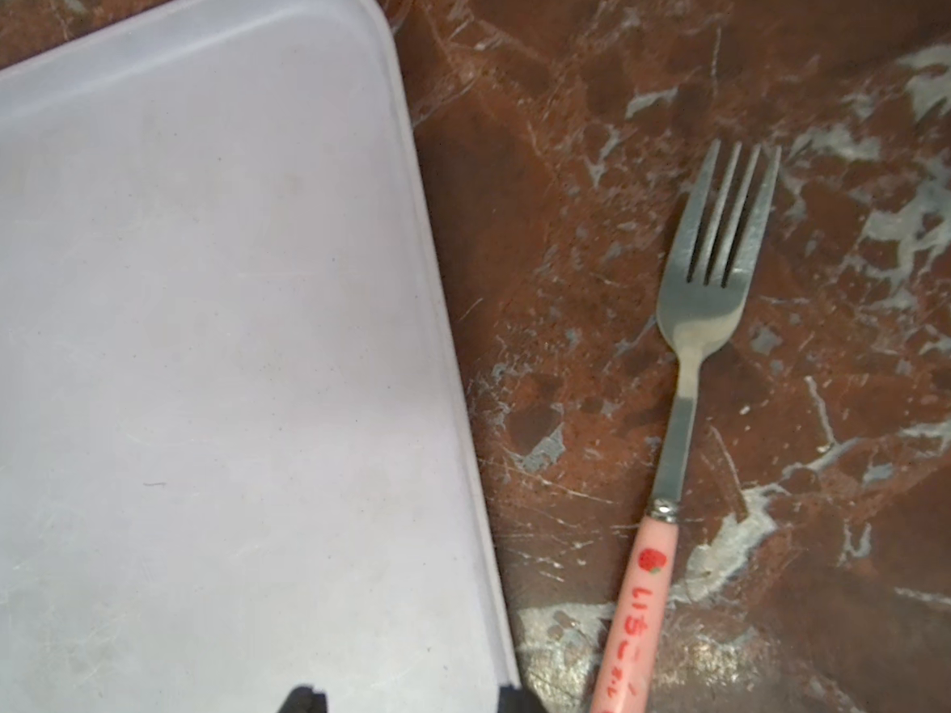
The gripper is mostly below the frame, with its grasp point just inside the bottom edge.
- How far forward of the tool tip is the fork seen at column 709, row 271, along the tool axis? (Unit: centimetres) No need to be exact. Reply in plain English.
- Roughly 10 cm ahead of the tips.
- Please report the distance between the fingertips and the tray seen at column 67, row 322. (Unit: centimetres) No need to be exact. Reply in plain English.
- The gap is 19 cm.
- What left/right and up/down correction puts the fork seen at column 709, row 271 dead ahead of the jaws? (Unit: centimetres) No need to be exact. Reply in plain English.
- Go 9 cm to the right and 5 cm up.
